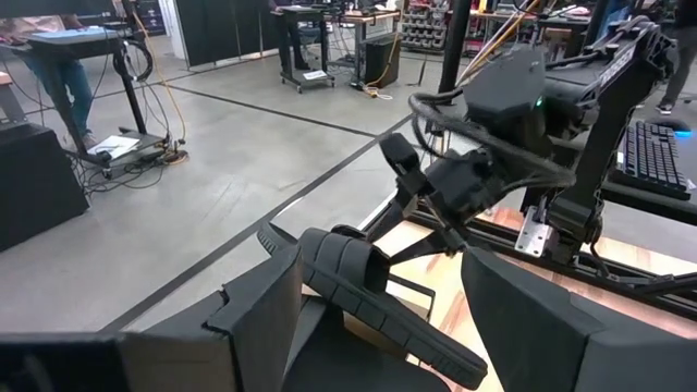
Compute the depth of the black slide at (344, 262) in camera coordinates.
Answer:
~363 mm
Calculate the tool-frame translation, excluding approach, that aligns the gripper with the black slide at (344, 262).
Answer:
left 18 mm / down 130 mm
